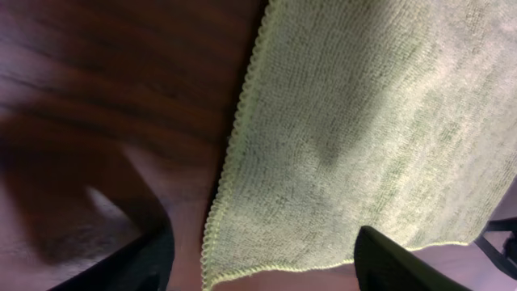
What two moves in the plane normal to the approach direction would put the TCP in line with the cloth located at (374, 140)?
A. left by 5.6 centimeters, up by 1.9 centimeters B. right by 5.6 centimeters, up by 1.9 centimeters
B. right by 5.6 centimeters, up by 1.9 centimeters
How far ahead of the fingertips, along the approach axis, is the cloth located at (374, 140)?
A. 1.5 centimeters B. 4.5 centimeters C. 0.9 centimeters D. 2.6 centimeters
B. 4.5 centimeters
